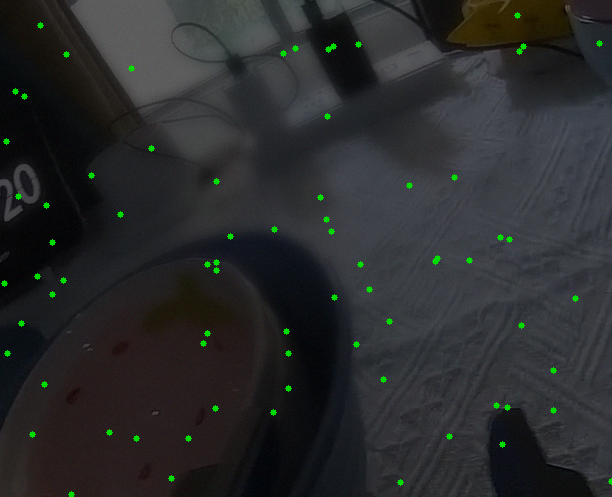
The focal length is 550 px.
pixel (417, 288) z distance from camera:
10.3 in
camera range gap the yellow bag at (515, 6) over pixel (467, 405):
6.4 in
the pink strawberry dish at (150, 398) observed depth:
8.2 in
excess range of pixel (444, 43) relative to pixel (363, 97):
4.8 in
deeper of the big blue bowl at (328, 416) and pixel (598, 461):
pixel (598, 461)
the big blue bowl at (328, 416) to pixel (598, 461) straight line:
3.9 in
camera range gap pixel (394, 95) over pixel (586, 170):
6.7 in
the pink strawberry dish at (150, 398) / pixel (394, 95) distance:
12.6 in
